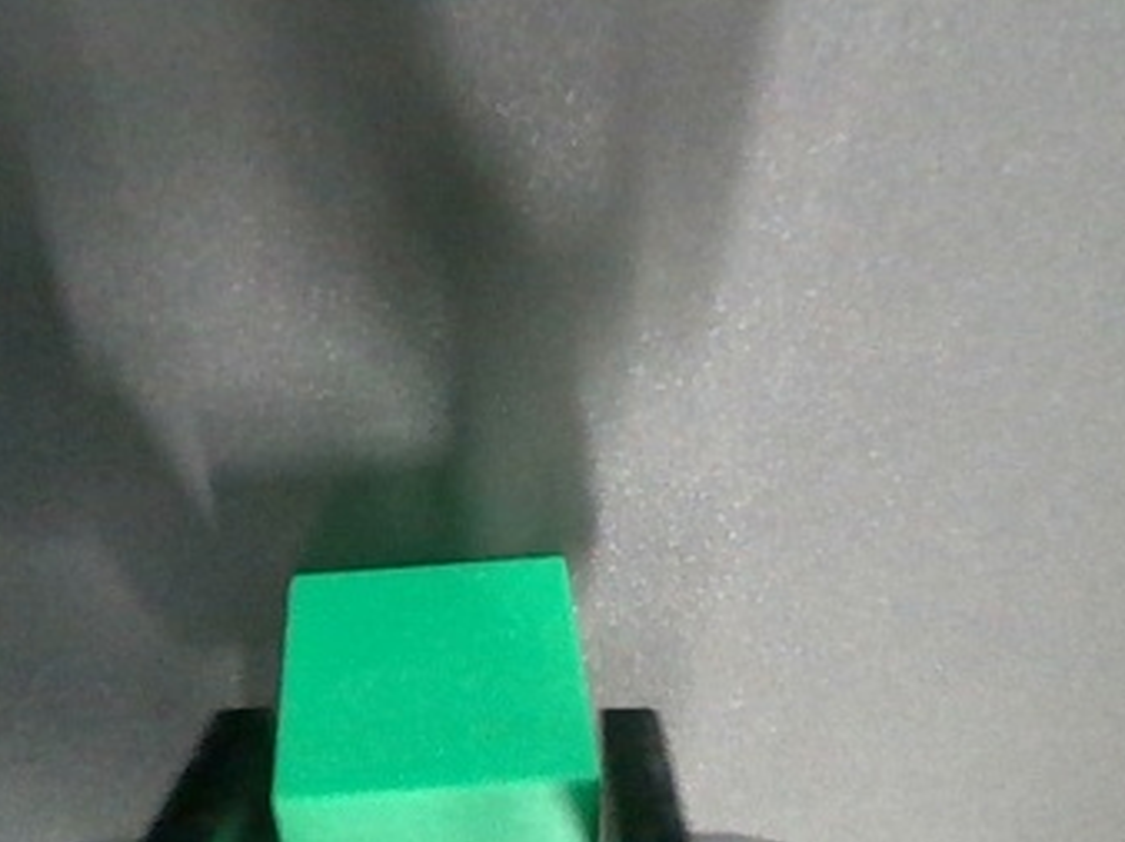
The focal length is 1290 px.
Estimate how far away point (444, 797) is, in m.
0.129
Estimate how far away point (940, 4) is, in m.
0.127
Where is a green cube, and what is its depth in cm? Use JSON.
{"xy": [437, 733], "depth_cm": 13.5}
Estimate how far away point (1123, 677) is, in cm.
19.0
